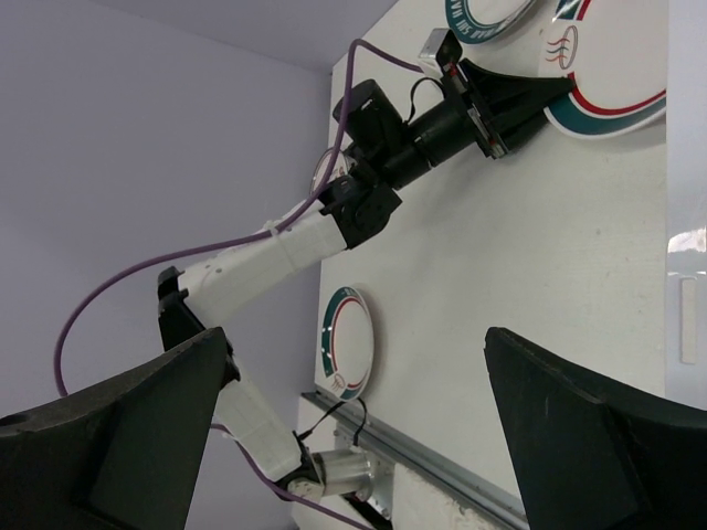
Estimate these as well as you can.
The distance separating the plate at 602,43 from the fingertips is 15.7 inches.
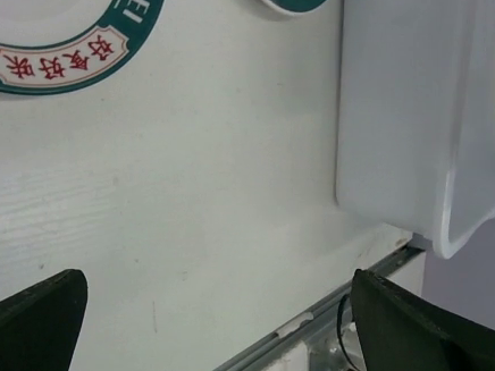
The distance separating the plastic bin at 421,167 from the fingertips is 14.2 inches.
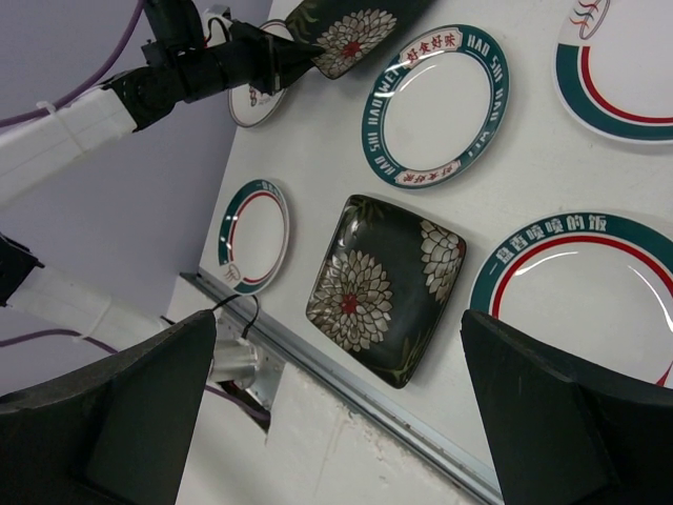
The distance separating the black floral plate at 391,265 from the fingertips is 14.6 inches.
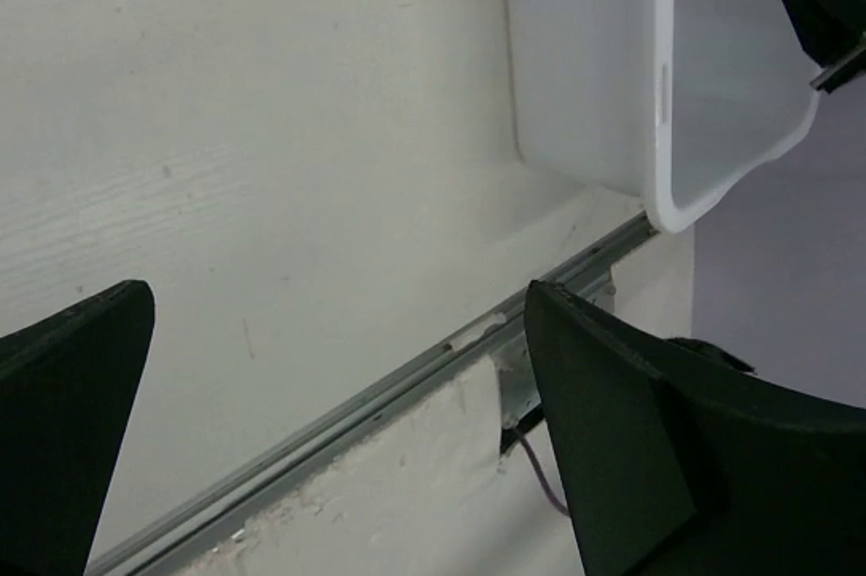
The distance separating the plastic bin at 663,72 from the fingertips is 13.0 inches.
